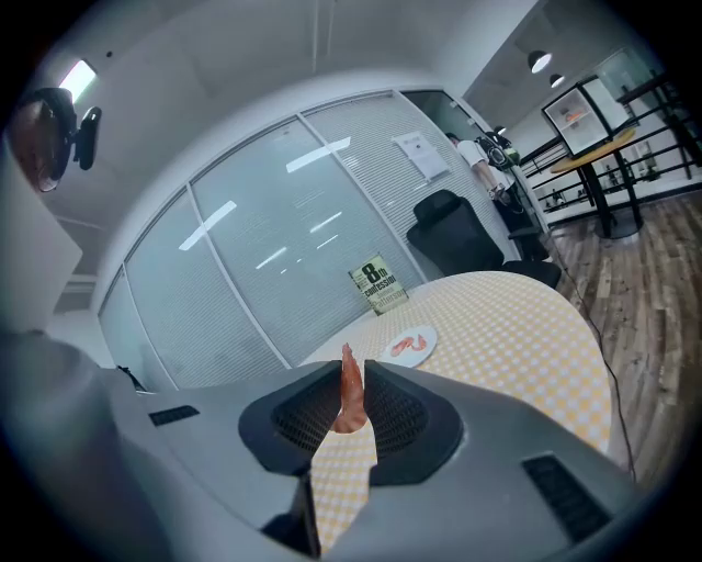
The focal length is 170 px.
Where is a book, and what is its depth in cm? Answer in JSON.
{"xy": [375, 284], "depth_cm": 73.2}
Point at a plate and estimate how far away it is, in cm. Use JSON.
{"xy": [408, 348], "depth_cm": 38.4}
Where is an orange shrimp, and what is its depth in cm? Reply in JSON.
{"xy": [349, 393], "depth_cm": 9.9}
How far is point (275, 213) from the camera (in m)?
1.007
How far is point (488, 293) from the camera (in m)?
0.356
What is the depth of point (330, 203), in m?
1.051
